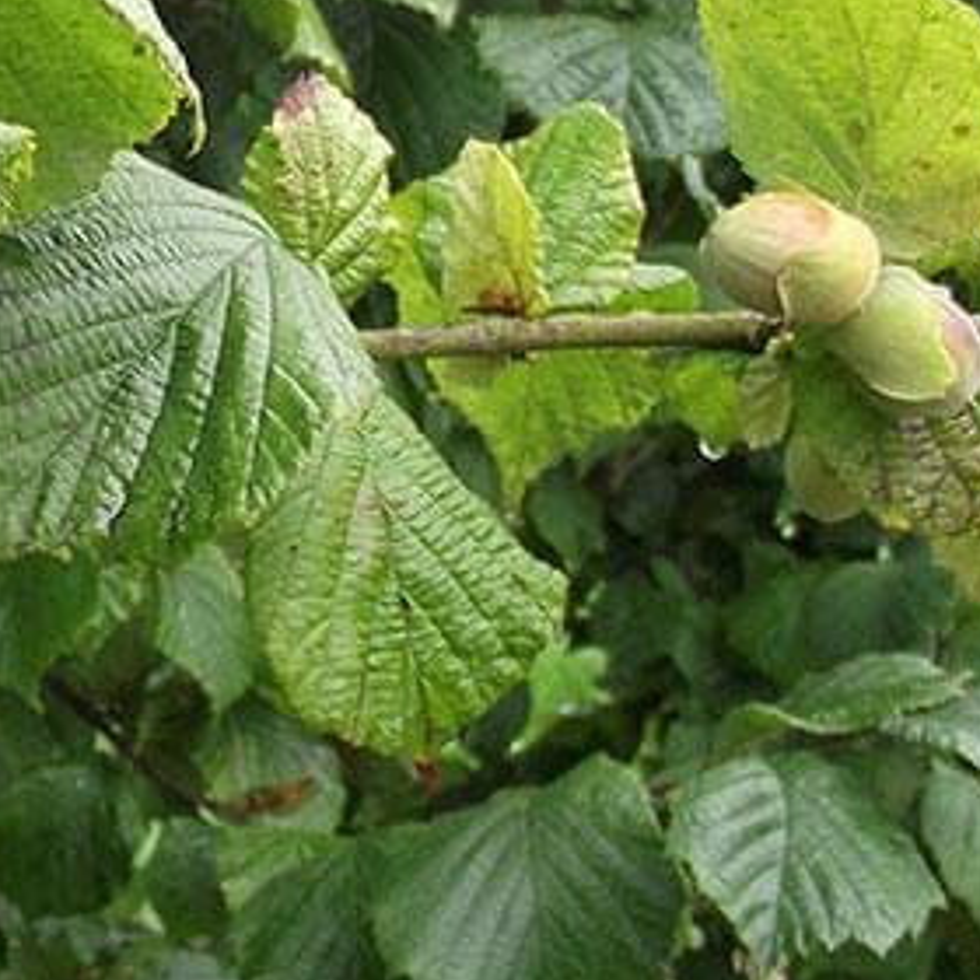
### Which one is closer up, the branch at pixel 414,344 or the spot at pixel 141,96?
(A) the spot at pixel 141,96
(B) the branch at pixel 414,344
A

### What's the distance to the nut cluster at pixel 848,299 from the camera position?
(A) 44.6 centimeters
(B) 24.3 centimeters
A

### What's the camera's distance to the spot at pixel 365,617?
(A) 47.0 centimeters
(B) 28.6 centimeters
A

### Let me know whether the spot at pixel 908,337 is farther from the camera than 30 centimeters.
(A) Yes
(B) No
A

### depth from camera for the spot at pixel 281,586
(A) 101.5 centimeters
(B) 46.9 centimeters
B

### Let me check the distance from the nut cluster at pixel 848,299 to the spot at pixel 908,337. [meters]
0.009 meters

